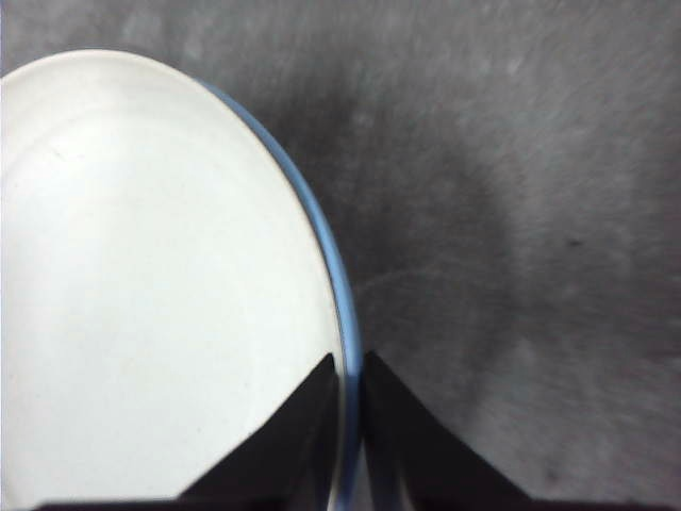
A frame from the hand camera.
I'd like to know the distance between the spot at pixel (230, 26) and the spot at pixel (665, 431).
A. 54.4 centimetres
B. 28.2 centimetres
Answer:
B
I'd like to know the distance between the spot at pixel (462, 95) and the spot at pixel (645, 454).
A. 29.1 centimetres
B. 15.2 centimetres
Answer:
B
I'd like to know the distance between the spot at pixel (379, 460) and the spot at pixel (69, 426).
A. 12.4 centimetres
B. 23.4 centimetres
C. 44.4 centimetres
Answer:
A
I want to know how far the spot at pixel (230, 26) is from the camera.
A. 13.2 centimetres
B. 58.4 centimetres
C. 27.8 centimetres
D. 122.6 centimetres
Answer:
C
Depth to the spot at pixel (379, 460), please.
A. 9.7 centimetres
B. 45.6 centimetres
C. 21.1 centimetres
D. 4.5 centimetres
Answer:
A
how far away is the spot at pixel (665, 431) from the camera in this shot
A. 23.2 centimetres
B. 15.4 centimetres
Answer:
B
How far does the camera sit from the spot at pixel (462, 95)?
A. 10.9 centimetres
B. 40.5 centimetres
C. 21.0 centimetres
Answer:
C
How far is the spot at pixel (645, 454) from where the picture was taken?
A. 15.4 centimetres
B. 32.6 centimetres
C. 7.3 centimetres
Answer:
A
